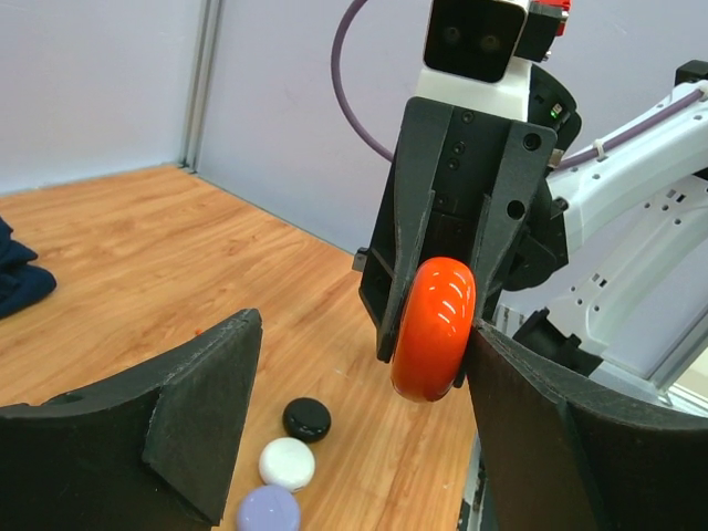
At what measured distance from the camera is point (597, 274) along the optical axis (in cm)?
45.0

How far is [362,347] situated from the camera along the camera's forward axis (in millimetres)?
576

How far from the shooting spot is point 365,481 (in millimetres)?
406

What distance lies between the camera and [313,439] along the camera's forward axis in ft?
1.359

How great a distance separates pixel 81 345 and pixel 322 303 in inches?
11.99

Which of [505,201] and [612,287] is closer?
[505,201]

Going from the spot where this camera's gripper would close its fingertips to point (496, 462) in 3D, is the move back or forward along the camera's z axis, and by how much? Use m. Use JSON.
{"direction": "back", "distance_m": 0.041}

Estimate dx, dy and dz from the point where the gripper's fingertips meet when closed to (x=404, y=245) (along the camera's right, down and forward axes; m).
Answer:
(0.019, -0.029, 0.029)

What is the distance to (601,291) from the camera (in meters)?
0.441

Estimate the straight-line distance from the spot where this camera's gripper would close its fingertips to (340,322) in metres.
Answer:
0.464

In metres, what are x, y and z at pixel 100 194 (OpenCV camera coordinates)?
(-0.419, -0.121, 0.687)

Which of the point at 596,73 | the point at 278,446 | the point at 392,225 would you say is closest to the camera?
the point at 392,225

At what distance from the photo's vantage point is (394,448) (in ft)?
1.478

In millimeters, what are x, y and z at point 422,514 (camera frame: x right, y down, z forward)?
(56, 227, 396)

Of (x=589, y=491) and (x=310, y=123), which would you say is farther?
(x=310, y=123)

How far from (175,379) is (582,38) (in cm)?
75.4

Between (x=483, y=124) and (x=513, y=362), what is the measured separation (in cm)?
14.0

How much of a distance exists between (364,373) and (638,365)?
0.551 m

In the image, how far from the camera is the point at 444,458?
0.461 m

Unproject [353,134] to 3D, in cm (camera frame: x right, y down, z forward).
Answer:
(-1.4, -25.4, 81.4)

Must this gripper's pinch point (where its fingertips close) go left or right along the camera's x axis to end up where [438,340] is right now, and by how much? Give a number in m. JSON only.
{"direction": "right", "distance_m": 0.023}

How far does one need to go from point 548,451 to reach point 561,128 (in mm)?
263

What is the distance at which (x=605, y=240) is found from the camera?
72.2 centimetres

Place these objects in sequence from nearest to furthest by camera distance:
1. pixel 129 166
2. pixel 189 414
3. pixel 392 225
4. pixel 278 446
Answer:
pixel 189 414
pixel 392 225
pixel 278 446
pixel 129 166

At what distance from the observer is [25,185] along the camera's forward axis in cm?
64.4

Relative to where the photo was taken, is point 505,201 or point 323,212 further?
point 323,212

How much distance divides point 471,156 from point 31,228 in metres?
0.596
